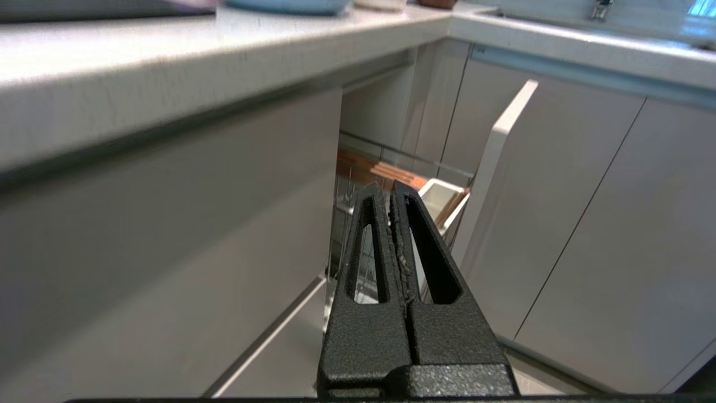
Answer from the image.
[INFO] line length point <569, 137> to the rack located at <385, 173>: 36.0 cm
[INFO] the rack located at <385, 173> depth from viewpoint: 68.1 cm
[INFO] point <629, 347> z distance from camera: 81.7 cm
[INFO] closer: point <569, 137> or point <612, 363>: point <569, 137>
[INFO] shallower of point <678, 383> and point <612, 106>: point <612, 106>
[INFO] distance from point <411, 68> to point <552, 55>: 24.9 cm
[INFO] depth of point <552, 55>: 64.1 cm
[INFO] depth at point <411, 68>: 70.7 cm
